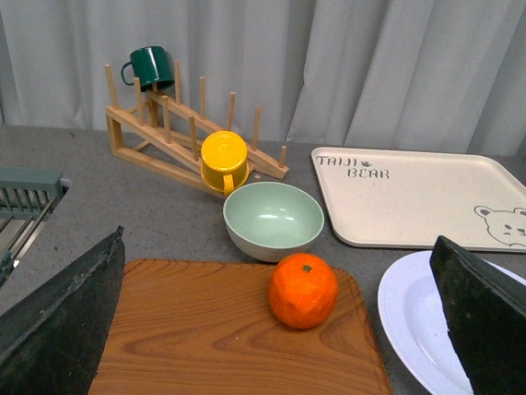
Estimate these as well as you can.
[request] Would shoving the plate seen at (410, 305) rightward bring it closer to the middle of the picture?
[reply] no
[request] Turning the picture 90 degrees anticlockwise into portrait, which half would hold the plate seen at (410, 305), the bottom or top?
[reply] top
